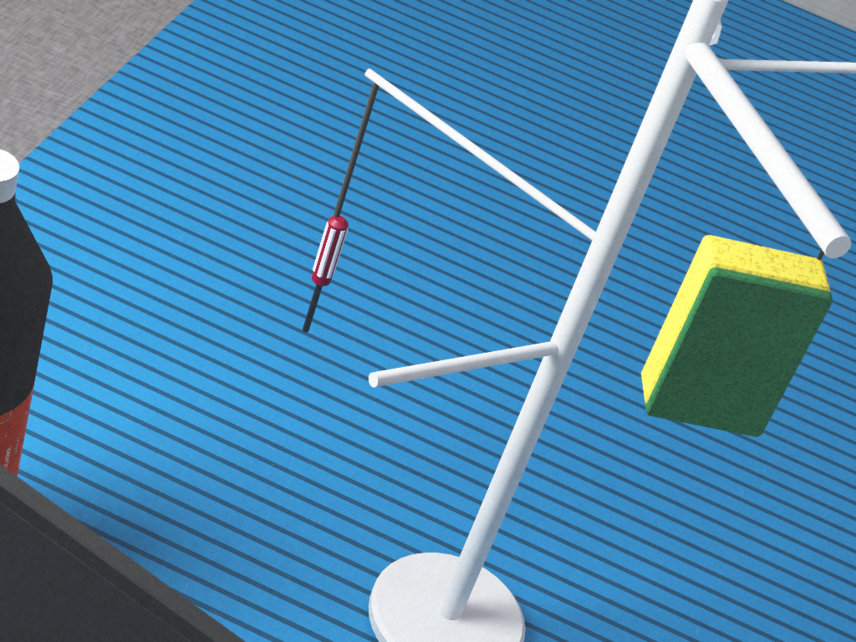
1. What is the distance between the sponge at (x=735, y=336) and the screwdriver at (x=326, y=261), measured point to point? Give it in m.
The sponge at (x=735, y=336) and the screwdriver at (x=326, y=261) are 0.39m apart.
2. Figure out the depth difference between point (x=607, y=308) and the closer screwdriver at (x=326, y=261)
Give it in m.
Measured from the camera, point (x=607, y=308) sits behind the screwdriver at (x=326, y=261) by 0.40m.
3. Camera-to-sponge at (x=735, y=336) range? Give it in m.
From where the picture was taken, the sponge at (x=735, y=336) is about 0.85m away.
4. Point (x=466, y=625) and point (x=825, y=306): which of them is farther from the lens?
Between point (x=466, y=625) and point (x=825, y=306), the more distant from the lens is point (x=466, y=625).
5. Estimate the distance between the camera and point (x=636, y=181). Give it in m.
From where the picture was taken, point (x=636, y=181) is about 1.01m away.
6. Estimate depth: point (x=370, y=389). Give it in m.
Point (x=370, y=389) sits 1.42m from the camera.
